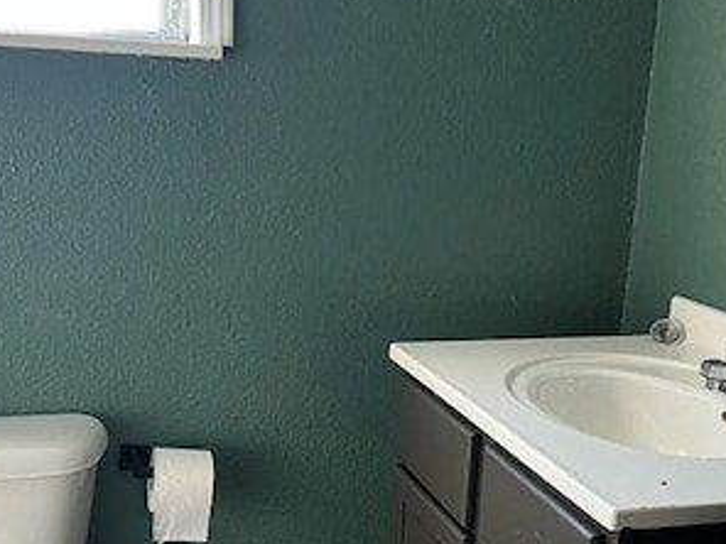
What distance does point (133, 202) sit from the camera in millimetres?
1883

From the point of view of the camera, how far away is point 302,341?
2.01 meters

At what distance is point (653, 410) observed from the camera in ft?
5.74

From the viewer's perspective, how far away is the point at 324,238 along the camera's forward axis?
1.99 meters

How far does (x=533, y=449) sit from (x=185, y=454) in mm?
760

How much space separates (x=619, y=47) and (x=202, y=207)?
2.77ft

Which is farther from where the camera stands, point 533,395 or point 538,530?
point 533,395

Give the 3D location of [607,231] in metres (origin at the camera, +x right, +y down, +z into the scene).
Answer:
(0.48, -0.08, 2.14)

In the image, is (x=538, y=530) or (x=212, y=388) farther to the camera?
(x=212, y=388)

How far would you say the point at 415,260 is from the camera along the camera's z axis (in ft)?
6.69

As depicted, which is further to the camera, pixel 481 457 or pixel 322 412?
pixel 322 412

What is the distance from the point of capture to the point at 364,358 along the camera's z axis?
204cm

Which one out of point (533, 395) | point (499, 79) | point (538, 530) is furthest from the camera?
point (499, 79)

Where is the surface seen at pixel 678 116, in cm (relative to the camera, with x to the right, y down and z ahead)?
(58, -29, 202)

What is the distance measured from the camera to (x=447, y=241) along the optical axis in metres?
2.05

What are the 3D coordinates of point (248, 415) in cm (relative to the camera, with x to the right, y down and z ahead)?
(-21, 27, 200)

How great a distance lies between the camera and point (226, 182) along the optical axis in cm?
192

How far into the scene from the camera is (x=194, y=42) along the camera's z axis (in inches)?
74.1

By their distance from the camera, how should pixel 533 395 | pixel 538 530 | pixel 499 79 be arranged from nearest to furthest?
pixel 538 530 → pixel 533 395 → pixel 499 79

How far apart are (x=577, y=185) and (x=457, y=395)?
67 centimetres

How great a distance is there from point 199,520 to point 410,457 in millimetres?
390

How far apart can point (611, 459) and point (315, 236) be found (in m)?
0.82

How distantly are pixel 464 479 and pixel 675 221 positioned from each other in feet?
2.39
